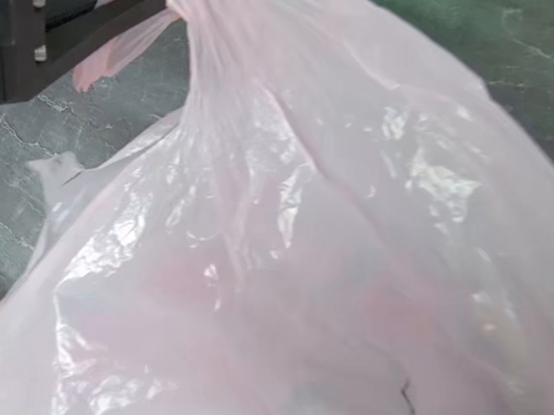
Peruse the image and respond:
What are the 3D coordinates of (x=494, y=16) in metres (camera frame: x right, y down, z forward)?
(0.143, -0.124, 0.364)

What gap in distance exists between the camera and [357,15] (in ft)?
0.520

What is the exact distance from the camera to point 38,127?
37.5 centimetres

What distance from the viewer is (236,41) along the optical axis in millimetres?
162

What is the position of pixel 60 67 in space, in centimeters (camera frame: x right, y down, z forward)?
(-7.5, -4.6, 15.0)

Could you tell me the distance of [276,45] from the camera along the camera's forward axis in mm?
162

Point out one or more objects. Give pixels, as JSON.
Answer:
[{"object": "plastic bag", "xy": [292, 250]}]

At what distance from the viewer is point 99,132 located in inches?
14.52

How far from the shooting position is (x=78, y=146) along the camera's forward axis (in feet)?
1.206

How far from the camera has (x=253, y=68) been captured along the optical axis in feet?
0.544

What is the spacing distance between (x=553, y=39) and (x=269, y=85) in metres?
0.266

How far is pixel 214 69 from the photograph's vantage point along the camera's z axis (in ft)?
0.548
